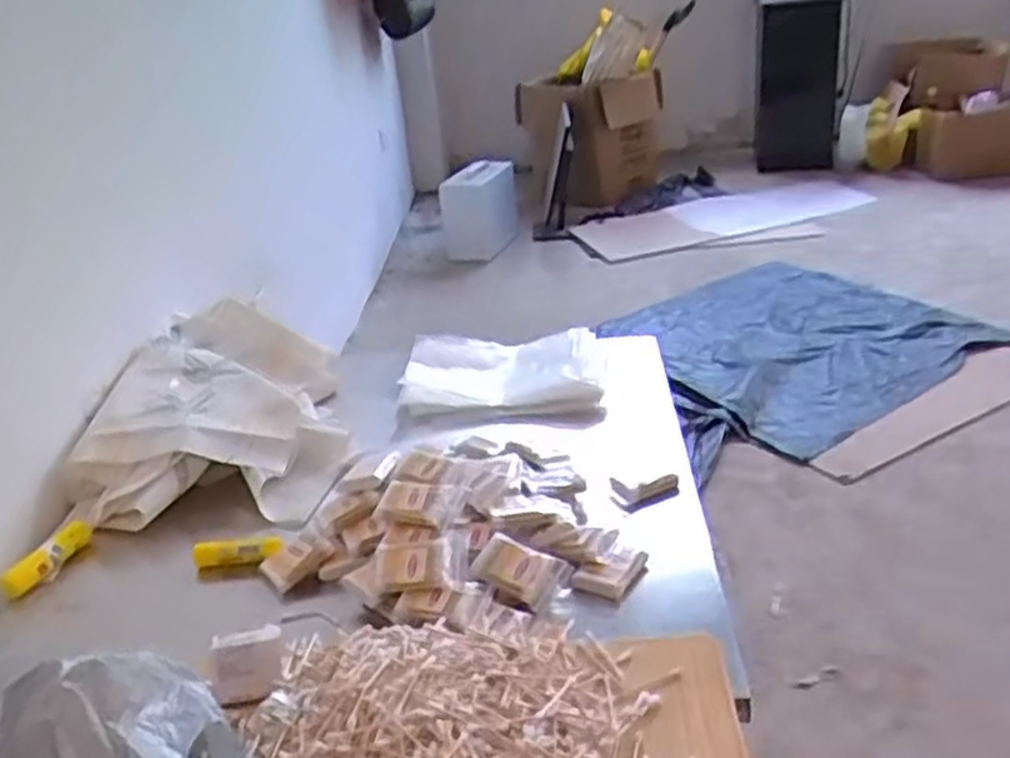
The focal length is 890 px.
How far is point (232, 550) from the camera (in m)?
1.00
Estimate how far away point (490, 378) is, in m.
1.30
